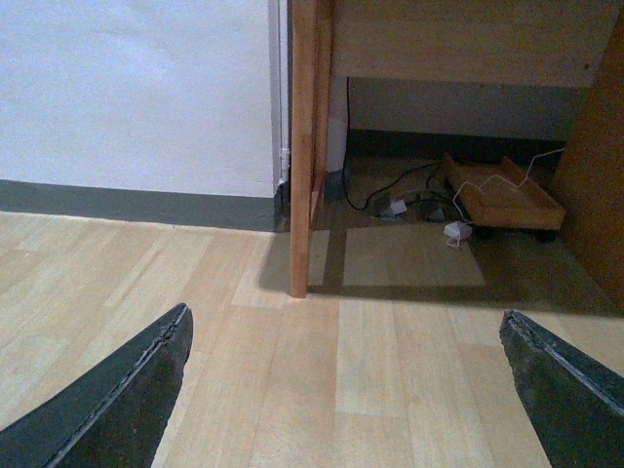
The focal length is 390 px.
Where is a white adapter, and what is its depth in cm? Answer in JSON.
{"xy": [458, 229], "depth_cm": 114.1}
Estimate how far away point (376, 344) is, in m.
0.773
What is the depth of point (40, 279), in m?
0.932
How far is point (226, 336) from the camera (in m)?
0.789
